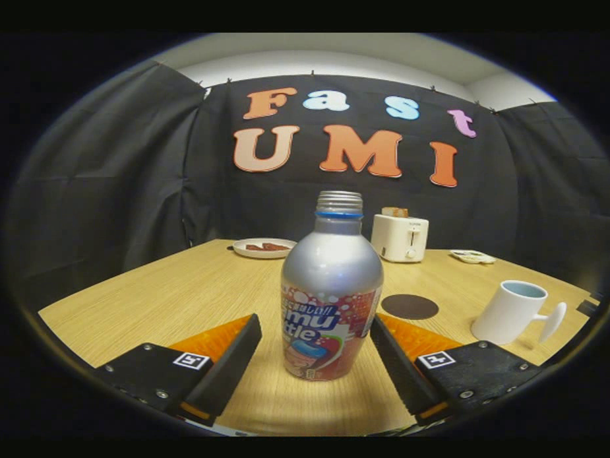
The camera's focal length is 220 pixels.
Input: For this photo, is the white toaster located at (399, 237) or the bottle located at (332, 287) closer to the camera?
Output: The bottle
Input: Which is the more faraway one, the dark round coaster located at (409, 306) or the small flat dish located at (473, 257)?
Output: The small flat dish
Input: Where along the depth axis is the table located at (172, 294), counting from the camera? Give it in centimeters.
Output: 30.5 cm
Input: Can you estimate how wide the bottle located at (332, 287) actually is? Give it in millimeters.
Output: 63 mm
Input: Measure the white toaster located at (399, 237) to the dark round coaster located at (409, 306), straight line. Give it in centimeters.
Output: 30.2 cm
